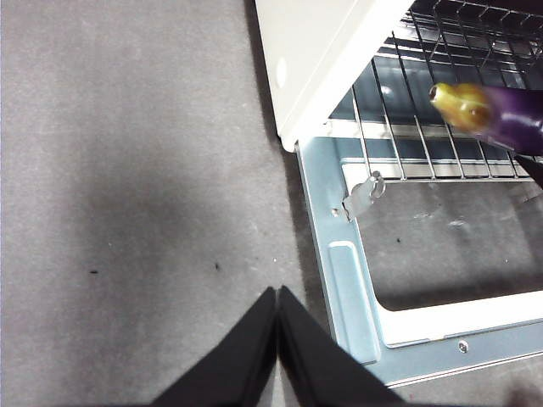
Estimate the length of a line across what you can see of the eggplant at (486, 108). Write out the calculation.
Real size ≈ 3.8 cm
Edge pixels: (484, 141), (489, 86)
Size in pixels = √((489 - 484)² + (141 - 86)²) = 55 px
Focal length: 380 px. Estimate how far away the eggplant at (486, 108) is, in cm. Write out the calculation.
Depth = focal length × real size / size in pixels = 380 × 3.8 / 55 = 26.3 cm
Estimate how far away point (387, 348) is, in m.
0.226
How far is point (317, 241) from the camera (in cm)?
24.1
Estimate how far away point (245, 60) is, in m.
0.338
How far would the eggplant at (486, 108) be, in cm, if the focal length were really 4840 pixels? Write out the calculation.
Depth = focal length × real size / size in pixels = 4840 × 3.8 / 55 = 334.4 cm
